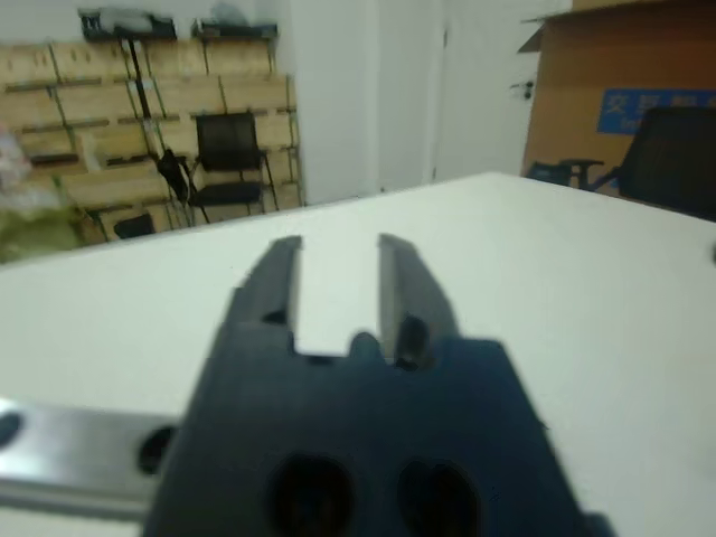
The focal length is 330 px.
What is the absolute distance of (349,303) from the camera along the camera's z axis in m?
0.378

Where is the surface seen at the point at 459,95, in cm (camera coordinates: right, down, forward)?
(99.4, -143.7, 271.5)

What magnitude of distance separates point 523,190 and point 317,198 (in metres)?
2.283

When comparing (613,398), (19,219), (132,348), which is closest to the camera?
(613,398)

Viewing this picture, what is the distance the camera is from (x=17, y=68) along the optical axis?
2149 millimetres

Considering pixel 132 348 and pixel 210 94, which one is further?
pixel 210 94

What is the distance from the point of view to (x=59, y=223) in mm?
1853

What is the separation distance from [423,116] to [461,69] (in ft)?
1.511

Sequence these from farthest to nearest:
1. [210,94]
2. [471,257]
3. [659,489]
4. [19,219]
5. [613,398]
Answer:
[210,94]
[19,219]
[471,257]
[613,398]
[659,489]

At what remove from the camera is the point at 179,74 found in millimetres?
2522

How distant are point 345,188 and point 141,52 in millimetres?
1828

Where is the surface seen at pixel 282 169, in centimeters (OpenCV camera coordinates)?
(-49.1, -88.5, 289.8)

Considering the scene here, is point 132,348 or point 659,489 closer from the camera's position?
point 659,489

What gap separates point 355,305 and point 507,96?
2670 mm

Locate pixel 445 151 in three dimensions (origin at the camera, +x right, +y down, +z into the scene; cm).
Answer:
(97.4, -107.6, 299.2)

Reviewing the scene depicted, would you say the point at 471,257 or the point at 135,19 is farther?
the point at 135,19

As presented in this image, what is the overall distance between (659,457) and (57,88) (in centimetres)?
331.1

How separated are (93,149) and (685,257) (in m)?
3.190

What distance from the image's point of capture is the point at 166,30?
238.5cm

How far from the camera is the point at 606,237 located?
1.632ft

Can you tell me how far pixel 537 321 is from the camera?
0.324 m

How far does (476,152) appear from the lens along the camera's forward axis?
273.0cm

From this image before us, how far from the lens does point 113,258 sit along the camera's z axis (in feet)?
1.773
